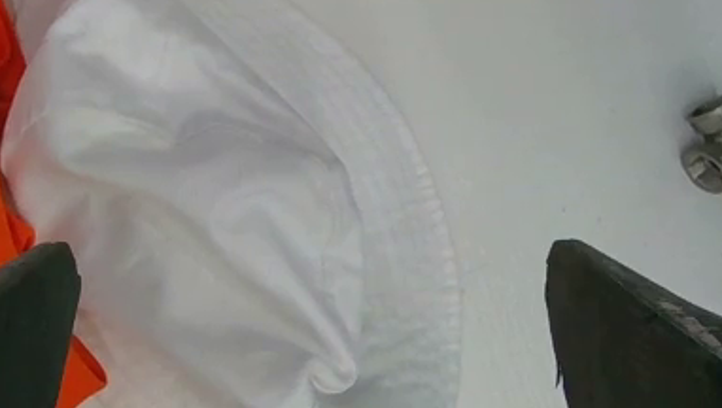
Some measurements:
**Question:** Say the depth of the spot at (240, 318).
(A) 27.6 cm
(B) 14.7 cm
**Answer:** A

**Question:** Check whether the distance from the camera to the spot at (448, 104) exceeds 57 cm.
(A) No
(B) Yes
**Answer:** A

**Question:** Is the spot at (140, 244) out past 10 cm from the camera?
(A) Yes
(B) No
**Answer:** A

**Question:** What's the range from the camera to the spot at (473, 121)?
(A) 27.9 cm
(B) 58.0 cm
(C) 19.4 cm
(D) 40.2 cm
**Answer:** D

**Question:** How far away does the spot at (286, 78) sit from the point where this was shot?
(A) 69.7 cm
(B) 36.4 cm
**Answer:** B

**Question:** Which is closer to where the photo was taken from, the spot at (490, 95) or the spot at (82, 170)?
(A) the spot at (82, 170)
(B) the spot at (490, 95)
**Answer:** A

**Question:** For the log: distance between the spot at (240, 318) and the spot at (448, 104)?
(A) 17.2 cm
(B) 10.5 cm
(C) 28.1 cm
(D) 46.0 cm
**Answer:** A

